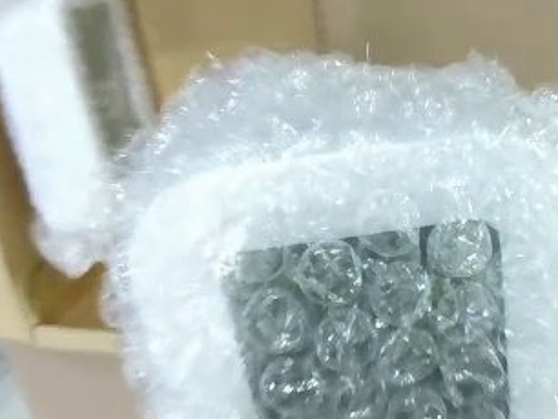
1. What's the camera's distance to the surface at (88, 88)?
33.6 centimetres
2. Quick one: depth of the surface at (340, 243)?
8.4 centimetres
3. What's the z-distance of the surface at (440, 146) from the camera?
7.9 centimetres
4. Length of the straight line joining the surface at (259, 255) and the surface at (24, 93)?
28.5 centimetres
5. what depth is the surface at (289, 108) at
9.0 centimetres
